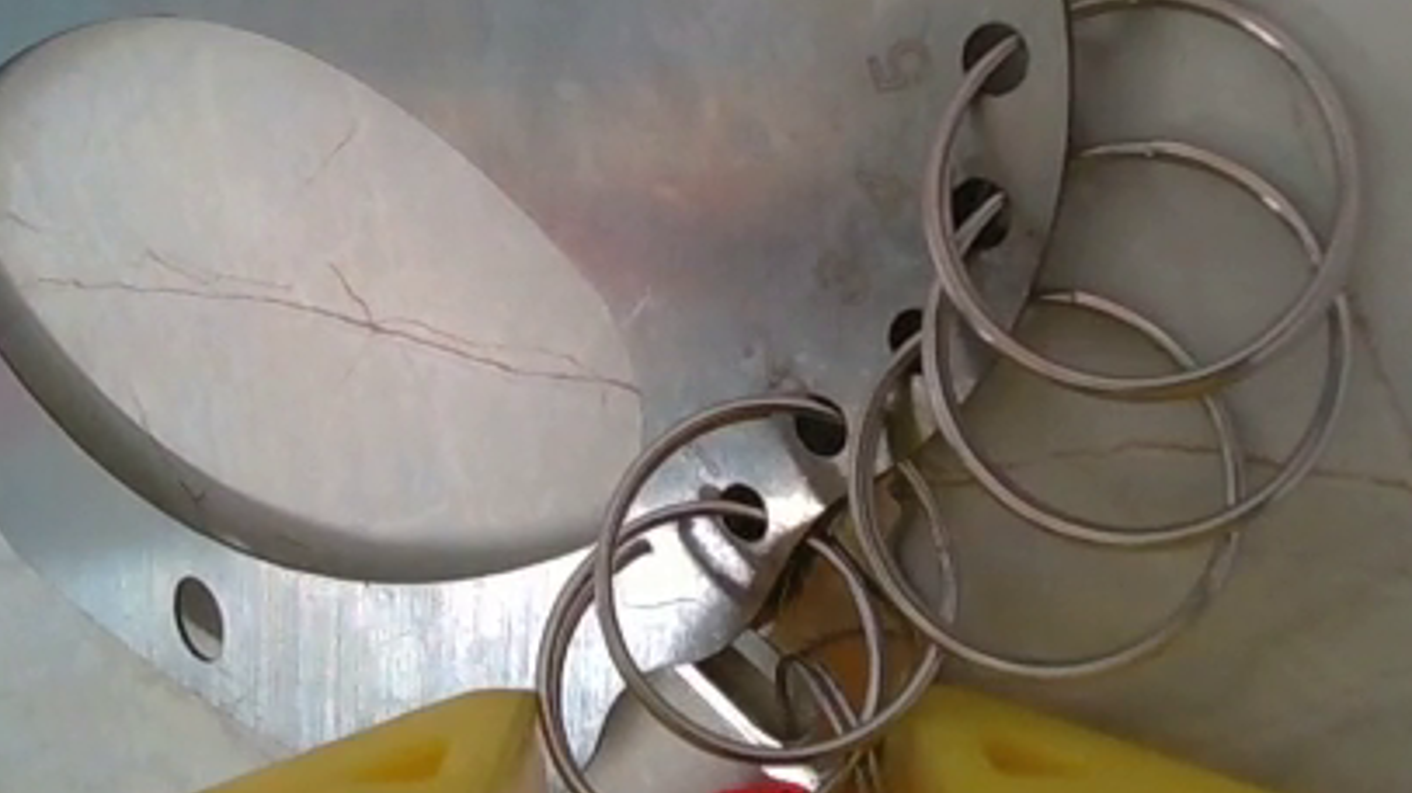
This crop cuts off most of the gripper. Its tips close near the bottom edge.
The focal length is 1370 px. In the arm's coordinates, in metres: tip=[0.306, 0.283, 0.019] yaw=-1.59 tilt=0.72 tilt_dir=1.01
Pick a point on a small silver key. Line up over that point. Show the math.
Small silver key: pixel (756, 686)
Spot straight below the gripper: (762, 726)
Gap right in the image: about -0.002 m
Gap up in the image: about 0.002 m
Image right, in the arm's axes = (cos(yaw), sin(yaw)) = (cos(-1.59), sin(-1.59)) = (-0.019, -1.000)
Image up, in the arm's axes = (-sin(yaw), cos(yaw)) = (1.000, -0.019)
Move = gap right * image right + gap up * image up = -0.002 * (-0.019, -1.000) + 0.002 * (1.000, -0.019) = (0.002, 0.002) m
Target = tip + move = (0.306, 0.283) + (0.002, 0.002) = (0.308, 0.285) m
Length of the move = sqrt(0.002^2 + 0.002^2) = 0.003 m
Lined up before moving (within 0.02 m)? 0.003 < 0.02, so yes
